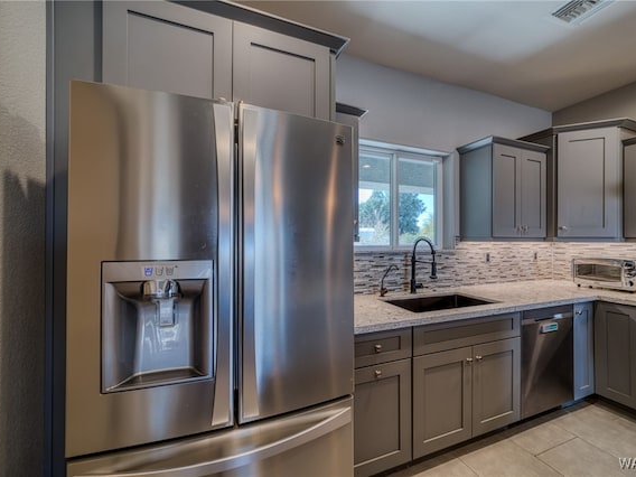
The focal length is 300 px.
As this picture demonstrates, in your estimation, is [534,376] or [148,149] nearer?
[148,149]

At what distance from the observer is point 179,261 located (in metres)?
0.94

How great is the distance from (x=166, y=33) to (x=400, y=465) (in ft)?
7.79

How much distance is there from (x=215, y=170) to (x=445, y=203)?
2.28 m

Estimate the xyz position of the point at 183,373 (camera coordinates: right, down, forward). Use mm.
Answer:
(-435, 436, 976)

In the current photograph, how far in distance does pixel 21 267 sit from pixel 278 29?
4.46ft

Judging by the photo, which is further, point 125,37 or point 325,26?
point 325,26

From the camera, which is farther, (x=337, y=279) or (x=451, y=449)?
(x=451, y=449)

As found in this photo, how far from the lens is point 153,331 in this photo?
96cm

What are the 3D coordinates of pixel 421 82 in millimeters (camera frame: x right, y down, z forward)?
(883, -1329, 2525)

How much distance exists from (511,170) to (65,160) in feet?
9.64

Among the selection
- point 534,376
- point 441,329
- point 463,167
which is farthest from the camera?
point 463,167

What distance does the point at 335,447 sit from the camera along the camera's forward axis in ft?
3.79

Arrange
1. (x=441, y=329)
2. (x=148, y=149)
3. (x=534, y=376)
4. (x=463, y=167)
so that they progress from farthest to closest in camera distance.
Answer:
(x=463, y=167)
(x=534, y=376)
(x=441, y=329)
(x=148, y=149)

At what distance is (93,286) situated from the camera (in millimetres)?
872

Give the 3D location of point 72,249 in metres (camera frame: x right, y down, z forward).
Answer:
(-0.69, 0.03, 0.86)

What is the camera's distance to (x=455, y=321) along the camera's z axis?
5.81 feet

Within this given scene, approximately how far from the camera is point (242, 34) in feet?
4.20

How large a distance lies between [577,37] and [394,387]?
2619 mm

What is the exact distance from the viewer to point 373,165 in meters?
2.46

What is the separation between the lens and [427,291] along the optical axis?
7.99 ft

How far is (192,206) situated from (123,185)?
194mm

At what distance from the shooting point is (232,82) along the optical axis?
126 cm
